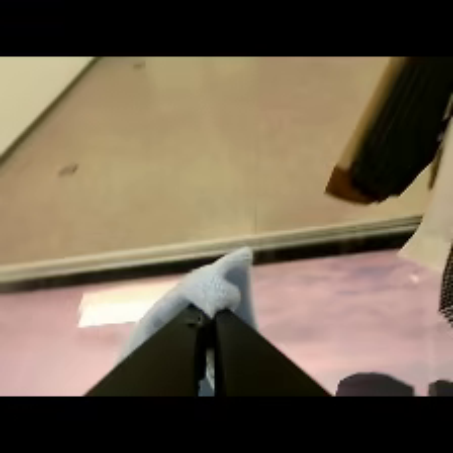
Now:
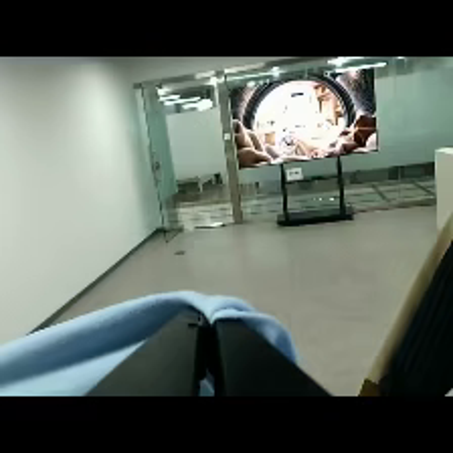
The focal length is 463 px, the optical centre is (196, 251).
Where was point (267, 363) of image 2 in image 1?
on the gripper
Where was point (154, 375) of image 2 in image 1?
on the gripper
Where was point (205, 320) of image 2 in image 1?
on the gripper
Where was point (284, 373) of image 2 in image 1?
on the gripper
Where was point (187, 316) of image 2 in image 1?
on the gripper
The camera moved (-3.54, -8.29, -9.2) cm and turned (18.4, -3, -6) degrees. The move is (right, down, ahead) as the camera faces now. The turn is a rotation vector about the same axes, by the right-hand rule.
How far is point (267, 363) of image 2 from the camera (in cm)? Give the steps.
Same point in image 1: it moves with the camera, so can't triangulate
Estimated depth ≈ 11.4 cm
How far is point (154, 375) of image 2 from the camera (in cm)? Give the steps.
Same point in image 1: it moves with the camera, so can't triangulate
Estimated depth ≈ 10.7 cm
